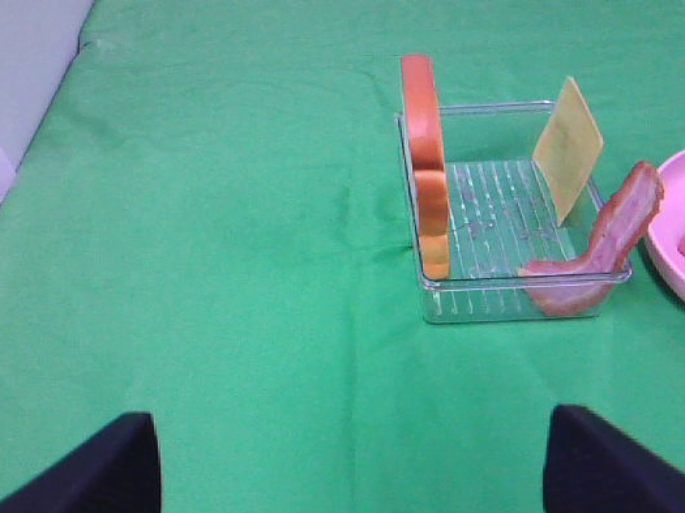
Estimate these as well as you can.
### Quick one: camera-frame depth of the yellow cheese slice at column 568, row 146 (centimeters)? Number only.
48.3

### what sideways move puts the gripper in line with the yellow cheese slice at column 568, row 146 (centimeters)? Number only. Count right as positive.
16.9

